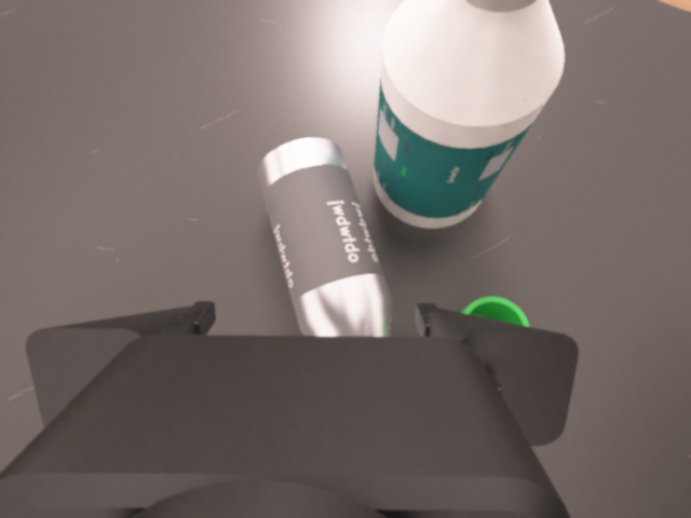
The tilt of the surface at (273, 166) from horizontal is 36 degrees.
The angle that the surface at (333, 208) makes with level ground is 20 degrees.
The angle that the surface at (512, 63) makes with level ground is 55 degrees.
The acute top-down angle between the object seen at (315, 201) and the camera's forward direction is 12 degrees.
